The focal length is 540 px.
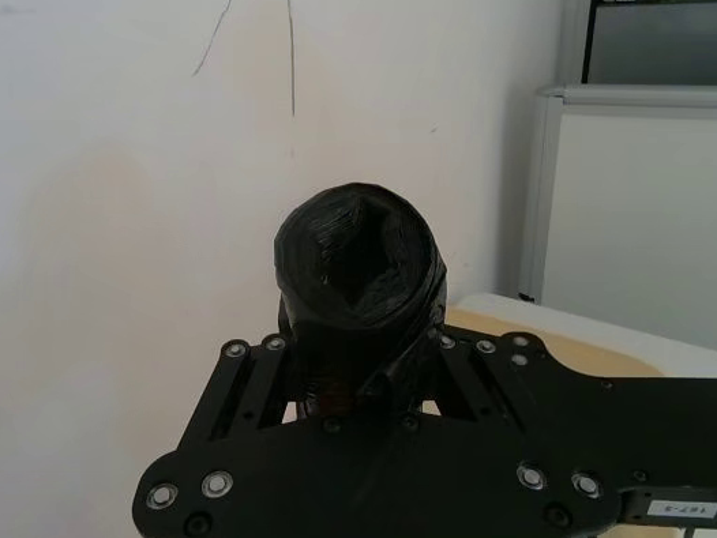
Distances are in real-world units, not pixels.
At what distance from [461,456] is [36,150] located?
206mm

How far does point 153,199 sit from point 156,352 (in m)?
0.086

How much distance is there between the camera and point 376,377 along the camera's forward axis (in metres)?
0.143

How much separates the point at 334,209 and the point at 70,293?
164 millimetres

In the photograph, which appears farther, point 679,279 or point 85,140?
point 679,279

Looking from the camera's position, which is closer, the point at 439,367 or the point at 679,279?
the point at 439,367

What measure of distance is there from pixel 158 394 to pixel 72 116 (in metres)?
0.160

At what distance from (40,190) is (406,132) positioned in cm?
32.0

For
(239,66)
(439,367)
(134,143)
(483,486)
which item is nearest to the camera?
(483,486)

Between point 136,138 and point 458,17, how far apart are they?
37.3 centimetres

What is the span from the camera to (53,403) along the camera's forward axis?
0.806 ft

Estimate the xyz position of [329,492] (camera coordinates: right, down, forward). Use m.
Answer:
(-0.006, 0.046, 0.112)

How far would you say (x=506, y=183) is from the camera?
0.756 m

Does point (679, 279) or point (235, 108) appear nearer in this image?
point (235, 108)

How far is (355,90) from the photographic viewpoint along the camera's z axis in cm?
39.3

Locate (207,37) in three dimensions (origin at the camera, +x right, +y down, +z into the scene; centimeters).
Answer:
(-7.7, -11.9, 26.9)

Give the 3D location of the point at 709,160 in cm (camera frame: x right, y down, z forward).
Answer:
(39.2, -12.2, 60.3)

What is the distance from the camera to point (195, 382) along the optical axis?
331 mm

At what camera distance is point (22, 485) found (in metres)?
0.238

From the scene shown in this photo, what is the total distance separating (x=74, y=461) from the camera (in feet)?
0.857

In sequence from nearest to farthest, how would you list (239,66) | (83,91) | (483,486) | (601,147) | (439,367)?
(483,486), (439,367), (83,91), (239,66), (601,147)

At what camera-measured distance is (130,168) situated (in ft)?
0.855

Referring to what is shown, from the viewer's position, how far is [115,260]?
0.869ft
